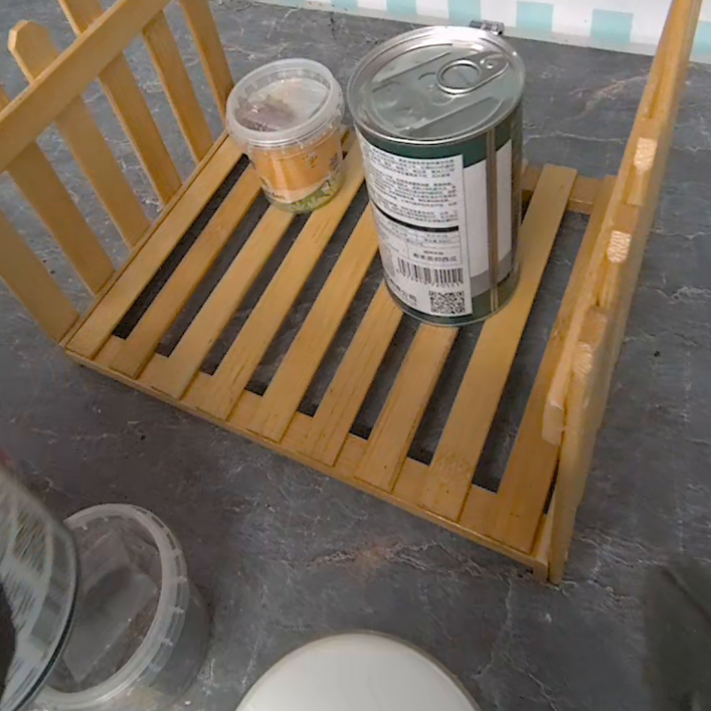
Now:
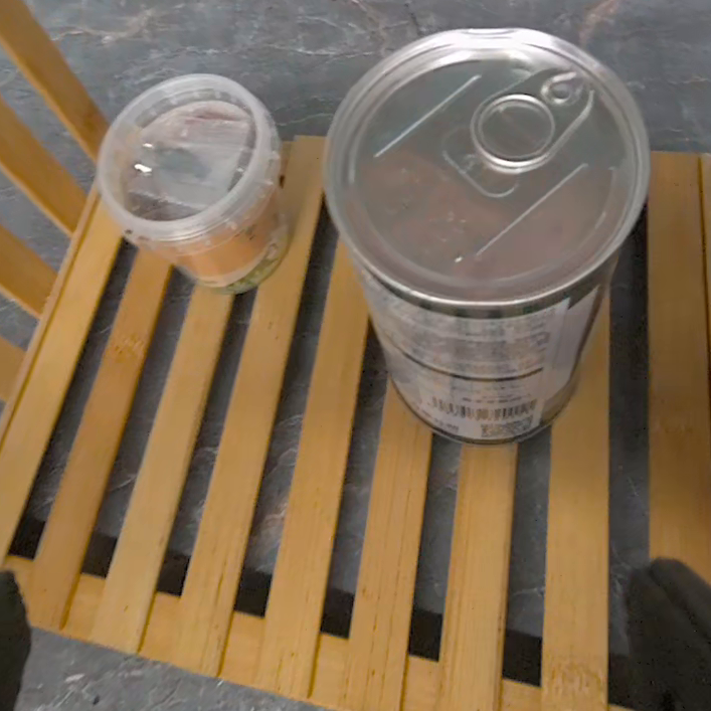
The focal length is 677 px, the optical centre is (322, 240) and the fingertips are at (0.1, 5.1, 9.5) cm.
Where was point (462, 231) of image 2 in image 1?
[416, 116]
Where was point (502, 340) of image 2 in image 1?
[425, 183]
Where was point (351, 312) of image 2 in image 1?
[364, 243]
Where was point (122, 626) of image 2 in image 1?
[173, 382]
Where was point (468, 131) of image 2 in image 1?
[434, 73]
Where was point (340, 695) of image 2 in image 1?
[299, 443]
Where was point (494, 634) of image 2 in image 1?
[408, 430]
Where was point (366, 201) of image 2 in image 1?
[369, 100]
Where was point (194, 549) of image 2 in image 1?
[227, 354]
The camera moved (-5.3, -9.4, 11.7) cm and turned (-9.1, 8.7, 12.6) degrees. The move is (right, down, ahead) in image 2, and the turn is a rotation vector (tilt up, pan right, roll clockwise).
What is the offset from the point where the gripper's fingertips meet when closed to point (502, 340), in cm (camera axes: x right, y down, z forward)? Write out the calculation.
In image 1: (425, 183)
Lens distortion: small
Corrected for the turn = (425, 183) rotated by (9.1, -8.7, -12.6) degrees = (296, 64)
Disparity in y = 64 − 340 = -276 px
Pixels from centre = 64 − 240 = -176 px
Depth = (focal length × move down − pixels from centre × move ahead) / disparity = (677 × (-9.4) − (-176) × 11.7) / (-276) = (-6363.8 − (-2059.2)) / (-276) = -4304.6 / (-276) = 15.6 cm
Right of the camera ≈ 4.2 cm
Down from the camera ≈ 2.1 cm
Offset = (right, down, depth) − fingertips = (4.2, 2.1, 15.6) − (0.1, 5.1, 9.5) = (4.1, -3.0, 6.1) cm
Is that point where the fingertips would close? no
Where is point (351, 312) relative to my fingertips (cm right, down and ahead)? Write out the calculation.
In image 1: (364, 243)
Lens distortion: small
Corrected for the turn = (364, 243) rotated by (9.1, -8.7, -12.6) degrees = (249, 137)
Disparity in y = 137 − 312 = -175 px
Pixels from centre = 137 − 240 = -103 px
Depth = (focal length × move down − pixels from centre × move ahead) / disparity = (677 × (-9.4) − (-103) × 11.7) / (-175) = (-6363.8 − (-1205.1)) / (-175) = -5158.7 / (-175) = 29.5 cm
Right of the camera ≈ 1.3 cm
Down from the camera ≈ 2.9 cm
Offset = (right, down, depth) − fingertips = (1.3, 2.9, 29.5) − (0.1, 5.1, 9.5) = (1.2, -2.2, 20.0) cm
Is that point where the fingertips would close? no
